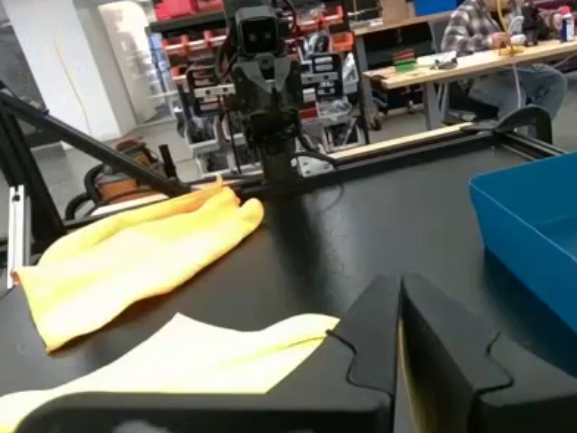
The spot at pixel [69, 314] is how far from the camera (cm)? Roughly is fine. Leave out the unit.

52

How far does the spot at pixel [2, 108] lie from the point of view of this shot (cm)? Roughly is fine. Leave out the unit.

70

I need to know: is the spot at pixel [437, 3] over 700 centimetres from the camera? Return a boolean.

false

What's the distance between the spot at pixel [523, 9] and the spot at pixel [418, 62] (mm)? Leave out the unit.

596

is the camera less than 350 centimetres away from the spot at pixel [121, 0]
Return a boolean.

false

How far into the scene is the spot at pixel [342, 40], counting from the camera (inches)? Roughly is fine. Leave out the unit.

84

